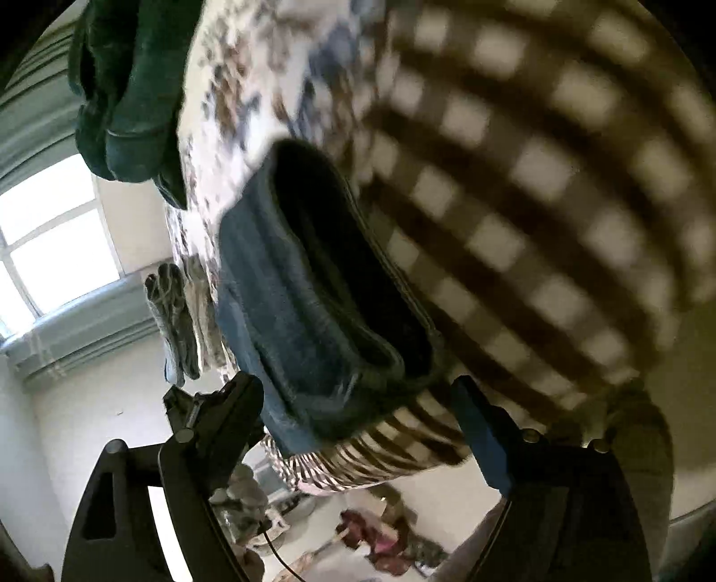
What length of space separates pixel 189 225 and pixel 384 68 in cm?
88.6

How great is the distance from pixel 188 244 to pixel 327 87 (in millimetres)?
976

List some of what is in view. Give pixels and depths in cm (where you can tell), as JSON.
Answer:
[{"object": "pants", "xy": [304, 323]}, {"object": "bright window", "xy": [49, 242]}, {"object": "blanket", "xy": [537, 179], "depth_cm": 7.3}, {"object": "green garment", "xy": [130, 90]}]

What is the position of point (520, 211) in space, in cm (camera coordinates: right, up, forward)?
(5.8, 3.2, 8.2)

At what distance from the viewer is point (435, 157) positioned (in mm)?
100

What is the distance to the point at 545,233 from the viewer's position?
0.078 metres

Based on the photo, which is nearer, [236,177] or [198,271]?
[236,177]

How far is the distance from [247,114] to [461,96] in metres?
0.239

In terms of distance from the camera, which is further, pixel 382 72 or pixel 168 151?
pixel 168 151

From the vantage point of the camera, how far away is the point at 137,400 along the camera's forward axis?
5.798 ft

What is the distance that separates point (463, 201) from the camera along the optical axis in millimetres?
99

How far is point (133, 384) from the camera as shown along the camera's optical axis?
6.027 ft

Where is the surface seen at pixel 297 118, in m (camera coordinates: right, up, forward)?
(-0.045, 0.131, 0.161)

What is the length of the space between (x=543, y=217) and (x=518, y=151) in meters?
0.025

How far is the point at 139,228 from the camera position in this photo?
165.2 cm

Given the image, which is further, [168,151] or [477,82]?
[168,151]

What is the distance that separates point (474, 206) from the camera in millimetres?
96

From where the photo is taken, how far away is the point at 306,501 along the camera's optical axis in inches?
98.36
